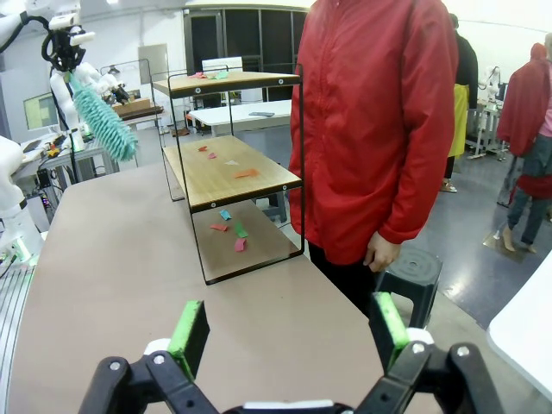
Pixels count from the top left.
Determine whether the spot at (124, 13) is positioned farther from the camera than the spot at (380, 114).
Yes.

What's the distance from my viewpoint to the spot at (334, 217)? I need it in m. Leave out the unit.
0.651

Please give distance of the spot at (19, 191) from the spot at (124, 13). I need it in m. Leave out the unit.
5.829

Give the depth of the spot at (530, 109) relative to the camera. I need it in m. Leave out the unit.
1.339

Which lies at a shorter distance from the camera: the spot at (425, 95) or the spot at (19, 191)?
spot at (425, 95)

